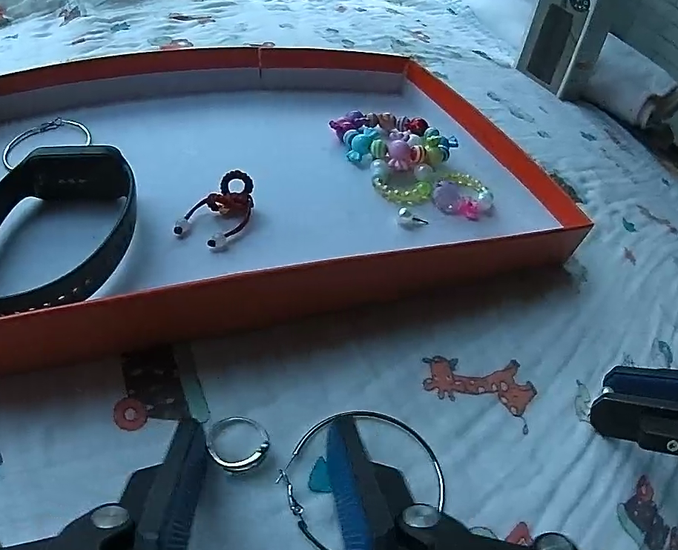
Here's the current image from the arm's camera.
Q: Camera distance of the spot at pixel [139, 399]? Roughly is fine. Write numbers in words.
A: One hundred twenty-five millimetres
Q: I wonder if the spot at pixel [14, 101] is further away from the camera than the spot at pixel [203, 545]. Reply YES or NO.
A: YES
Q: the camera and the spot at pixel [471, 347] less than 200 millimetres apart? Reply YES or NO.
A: YES
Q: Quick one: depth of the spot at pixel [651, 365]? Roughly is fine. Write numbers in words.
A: One hundred ninety-five millimetres
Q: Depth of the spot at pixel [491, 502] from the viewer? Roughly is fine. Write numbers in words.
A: One hundred thirty millimetres
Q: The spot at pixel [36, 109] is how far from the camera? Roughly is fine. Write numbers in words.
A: Two hundred fourteen millimetres
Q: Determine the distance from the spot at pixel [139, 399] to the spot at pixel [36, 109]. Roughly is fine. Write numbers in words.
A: Two hundred two millimetres
